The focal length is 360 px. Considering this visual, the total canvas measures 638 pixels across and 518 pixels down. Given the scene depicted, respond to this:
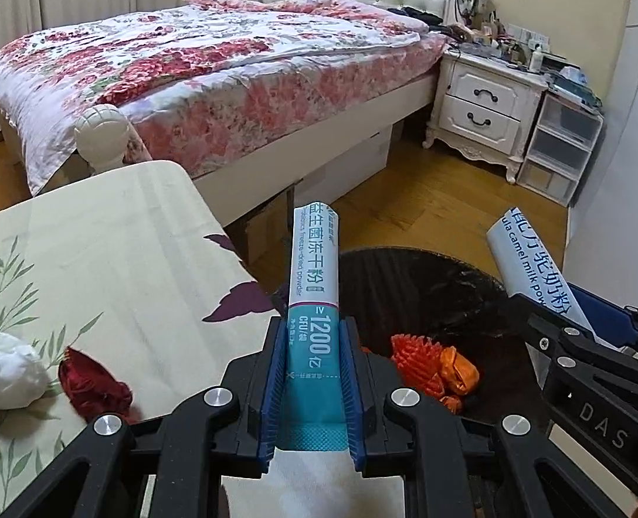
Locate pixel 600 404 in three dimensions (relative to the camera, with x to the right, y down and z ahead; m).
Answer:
(0.079, 0.042, 0.072)

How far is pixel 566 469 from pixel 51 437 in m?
0.220

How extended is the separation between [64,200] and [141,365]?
0.712 ft

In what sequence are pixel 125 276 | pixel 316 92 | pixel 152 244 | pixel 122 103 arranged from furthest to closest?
1. pixel 316 92
2. pixel 122 103
3. pixel 152 244
4. pixel 125 276

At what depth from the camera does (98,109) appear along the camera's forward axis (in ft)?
1.447

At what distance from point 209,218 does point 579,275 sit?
115.0 centimetres

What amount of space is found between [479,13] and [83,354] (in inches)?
88.74

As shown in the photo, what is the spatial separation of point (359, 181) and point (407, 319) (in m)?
1.193

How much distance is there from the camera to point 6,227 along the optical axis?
0.254 meters

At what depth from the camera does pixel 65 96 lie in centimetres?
51.0

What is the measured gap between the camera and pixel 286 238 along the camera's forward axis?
1.231m

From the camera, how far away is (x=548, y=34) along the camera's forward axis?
1.420m

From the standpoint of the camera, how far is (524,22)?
1.464 metres

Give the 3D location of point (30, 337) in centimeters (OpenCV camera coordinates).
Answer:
(-19.1, 5.6, 18.1)

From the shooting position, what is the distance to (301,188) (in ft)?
3.813

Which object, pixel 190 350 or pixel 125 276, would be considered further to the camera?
pixel 125 276

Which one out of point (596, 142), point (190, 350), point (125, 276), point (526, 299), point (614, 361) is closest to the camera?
point (614, 361)

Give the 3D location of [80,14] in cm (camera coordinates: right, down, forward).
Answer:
(-180.6, -181.7, 180.8)

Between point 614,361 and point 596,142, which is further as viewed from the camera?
point 596,142

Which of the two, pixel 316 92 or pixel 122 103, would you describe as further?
pixel 316 92

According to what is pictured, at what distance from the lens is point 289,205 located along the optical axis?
1.175 meters

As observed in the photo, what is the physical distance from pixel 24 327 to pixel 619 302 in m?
0.910

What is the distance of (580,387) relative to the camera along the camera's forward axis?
0.080 metres
